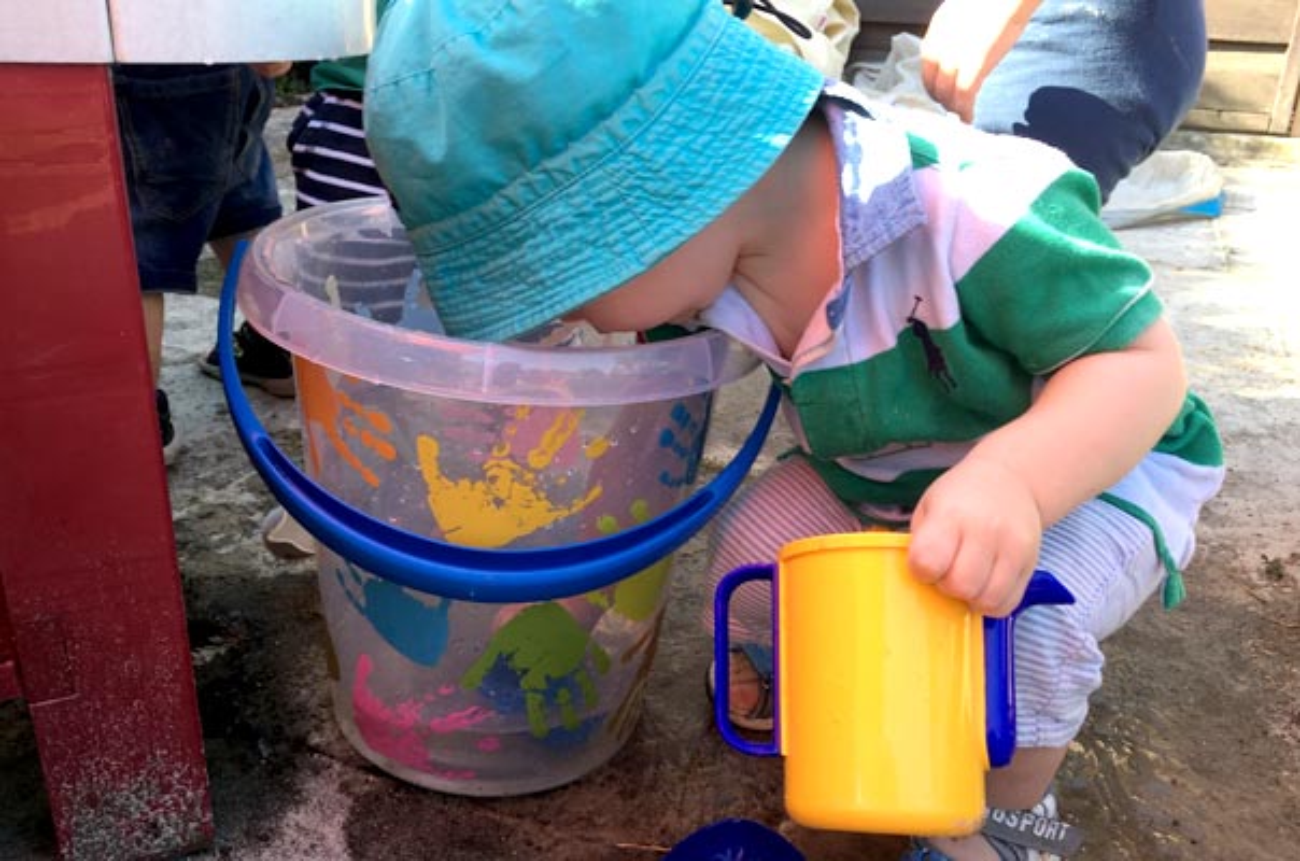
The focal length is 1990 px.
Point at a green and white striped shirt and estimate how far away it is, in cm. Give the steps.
Position in the image: (965, 321)
Edge pixels: (823, 110), (1193, 515)
Size in the image = √((1193 − 823)² + (515 − 110)²) = 549 px
Real size ≈ 30.2 cm
Distance from the camera = focal length × real size / size in the image = 1990 × 30.2 / 549 = 109.5 cm
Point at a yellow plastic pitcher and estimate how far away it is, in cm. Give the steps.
Position in the image: (879, 687)
Edge pixels: (797, 541), (961, 834)
Size in the image = √((961 − 797)² + (834 − 541)²) = 336 px
Real size ≈ 16.5 cm
Distance from the camera = focal length × real size / size in the image = 1990 × 16.5 / 336 = 97.7 cm
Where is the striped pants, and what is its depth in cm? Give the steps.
Position in the image: (1040, 633)
Edge pixels: (713, 526), (1122, 625)
Size in the image = √((1122 − 713)² + (625 − 526)²) = 421 px
Real size ≈ 24.3 cm
Distance from the camera = focal length × real size / size in the image = 1990 × 24.3 / 421 = 114.9 cm
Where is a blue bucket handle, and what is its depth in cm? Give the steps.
Position in the image: (468, 560)
Edge pixels: (248, 457), (670, 552)
Size in the image = √((670 − 248)² + (552 − 457)²) = 433 px
Real size ≈ 23.8 cm
Distance from the camera = focal length × real size / size in the image = 1990 × 23.8 / 433 = 109.4 cm
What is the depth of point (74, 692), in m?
1.095
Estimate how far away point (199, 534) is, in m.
1.490
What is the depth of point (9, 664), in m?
1.087
